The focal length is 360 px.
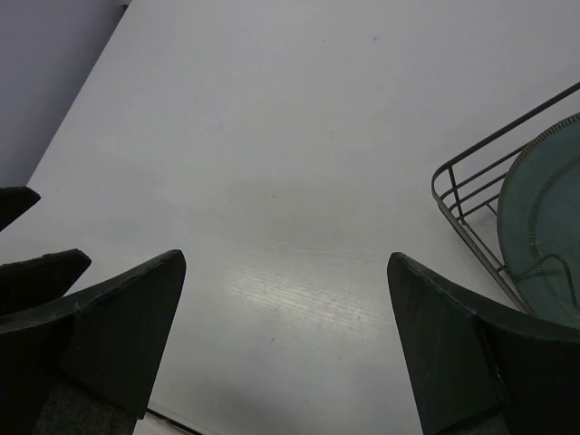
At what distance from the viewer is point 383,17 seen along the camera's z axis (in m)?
0.53

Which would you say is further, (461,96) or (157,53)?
(157,53)

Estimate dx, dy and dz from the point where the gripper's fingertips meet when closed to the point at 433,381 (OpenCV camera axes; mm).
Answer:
(44, 28, -49)

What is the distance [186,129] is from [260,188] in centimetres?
18.7

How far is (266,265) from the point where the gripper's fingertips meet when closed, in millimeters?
288

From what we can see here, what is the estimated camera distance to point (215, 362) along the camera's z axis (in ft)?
1.34

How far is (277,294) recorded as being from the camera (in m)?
0.41

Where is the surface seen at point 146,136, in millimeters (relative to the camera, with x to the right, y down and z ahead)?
(-253, -131, 591)

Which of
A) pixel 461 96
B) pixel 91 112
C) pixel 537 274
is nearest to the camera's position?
pixel 537 274

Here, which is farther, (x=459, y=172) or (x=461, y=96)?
(x=461, y=96)

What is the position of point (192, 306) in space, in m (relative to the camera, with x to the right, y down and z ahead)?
(-0.132, 0.115, 0.444)

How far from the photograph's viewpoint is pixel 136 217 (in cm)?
52.9

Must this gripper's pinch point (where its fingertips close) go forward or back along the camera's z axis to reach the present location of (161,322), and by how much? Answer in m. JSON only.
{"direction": "back", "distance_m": 0.022}

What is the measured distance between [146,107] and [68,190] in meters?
0.20

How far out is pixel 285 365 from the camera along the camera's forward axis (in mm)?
382

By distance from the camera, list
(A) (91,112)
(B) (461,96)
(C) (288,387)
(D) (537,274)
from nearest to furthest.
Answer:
(D) (537,274), (C) (288,387), (B) (461,96), (A) (91,112)

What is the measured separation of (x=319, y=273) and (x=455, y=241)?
0.15 m

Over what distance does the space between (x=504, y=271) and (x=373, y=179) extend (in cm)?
17.1

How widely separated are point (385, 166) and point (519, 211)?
168mm

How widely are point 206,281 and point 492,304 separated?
15.81 inches

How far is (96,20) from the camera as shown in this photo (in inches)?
30.54

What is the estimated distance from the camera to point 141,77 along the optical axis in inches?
25.91

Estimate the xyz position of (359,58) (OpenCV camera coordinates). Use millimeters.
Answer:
(88, -226, 511)

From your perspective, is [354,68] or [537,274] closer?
[537,274]

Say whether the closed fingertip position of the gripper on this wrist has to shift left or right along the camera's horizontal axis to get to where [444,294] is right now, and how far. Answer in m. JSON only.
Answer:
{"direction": "right", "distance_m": 0.046}

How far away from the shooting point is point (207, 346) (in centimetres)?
41.8

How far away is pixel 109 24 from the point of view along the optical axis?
0.80 m
